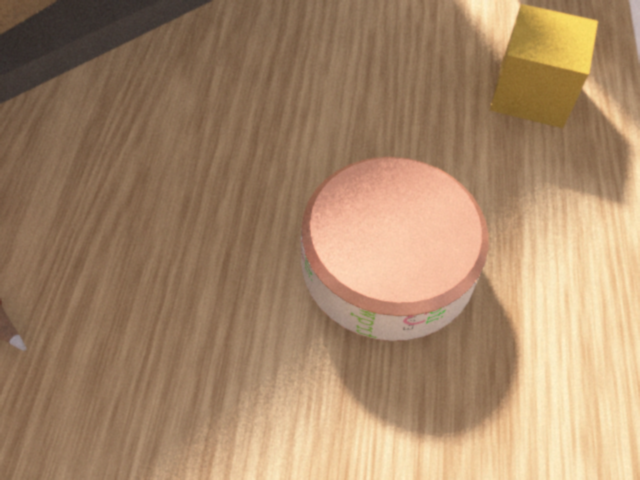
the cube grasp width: 4 centimeters
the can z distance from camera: 31 centimeters
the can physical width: 8 centimeters
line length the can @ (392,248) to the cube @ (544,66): 14 centimeters
